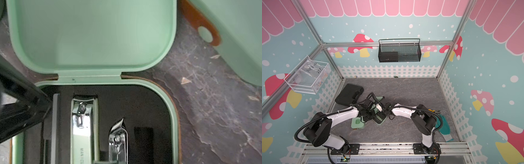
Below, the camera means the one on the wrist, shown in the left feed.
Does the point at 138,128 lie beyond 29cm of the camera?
no
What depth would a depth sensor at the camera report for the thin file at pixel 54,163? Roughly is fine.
~13cm
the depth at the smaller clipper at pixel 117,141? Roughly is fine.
~13cm
